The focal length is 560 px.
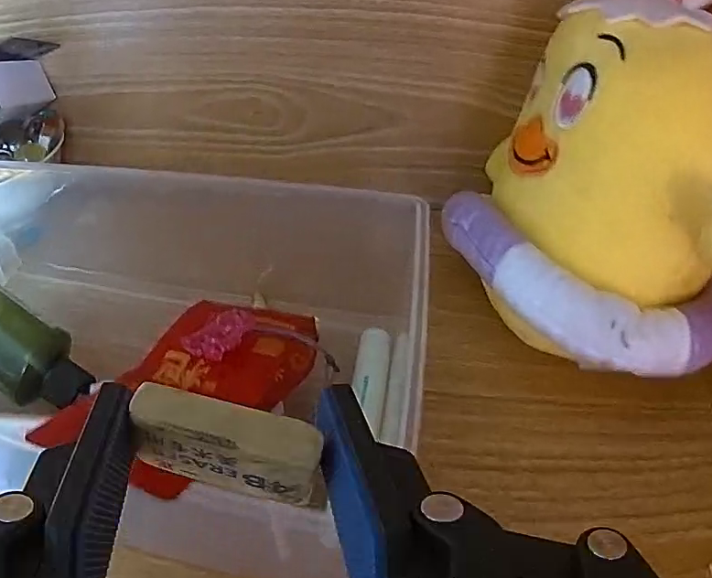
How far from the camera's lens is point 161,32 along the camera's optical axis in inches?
12.54

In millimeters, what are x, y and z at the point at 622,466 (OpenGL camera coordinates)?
(131, -83, -239)

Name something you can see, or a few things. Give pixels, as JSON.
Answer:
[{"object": "clear bin", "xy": [140, 240]}]

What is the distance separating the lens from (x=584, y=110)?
21.3 centimetres

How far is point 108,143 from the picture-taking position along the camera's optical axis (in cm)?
36.9

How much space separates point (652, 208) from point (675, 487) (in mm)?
134

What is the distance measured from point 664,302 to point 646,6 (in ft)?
0.408

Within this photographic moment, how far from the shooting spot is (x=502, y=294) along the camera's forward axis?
0.225 meters

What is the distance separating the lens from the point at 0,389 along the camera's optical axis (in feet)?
0.703

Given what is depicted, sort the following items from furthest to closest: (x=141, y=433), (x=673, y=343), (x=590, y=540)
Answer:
(x=673, y=343) → (x=141, y=433) → (x=590, y=540)

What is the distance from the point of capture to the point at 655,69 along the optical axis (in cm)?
19.1

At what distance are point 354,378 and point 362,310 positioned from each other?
5.1 centimetres

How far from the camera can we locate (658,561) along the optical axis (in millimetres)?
202

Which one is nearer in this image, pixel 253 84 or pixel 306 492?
pixel 306 492

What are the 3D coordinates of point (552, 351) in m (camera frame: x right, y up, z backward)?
(0.093, -0.029, -0.253)

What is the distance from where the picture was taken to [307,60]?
0.329 metres

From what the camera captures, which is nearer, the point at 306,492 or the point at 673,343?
the point at 306,492

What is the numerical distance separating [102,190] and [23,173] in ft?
0.167
